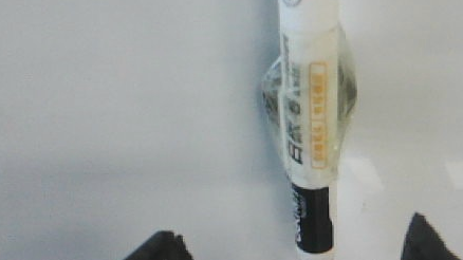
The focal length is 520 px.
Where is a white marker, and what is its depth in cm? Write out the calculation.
Location: (306, 80)
Edge pixels: (279, 108), (337, 108)
Apparent size = 337 - 279 = 58 px
True size ≈ 1.8 cm
Depth = focal length · true size / apparent size = 520 · 1.8 / 58 = 16.1 cm
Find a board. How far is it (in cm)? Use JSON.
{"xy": [84, 80], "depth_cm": 16.9}
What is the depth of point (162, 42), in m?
0.161
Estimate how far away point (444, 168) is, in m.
0.192
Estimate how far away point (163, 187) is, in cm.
19.5
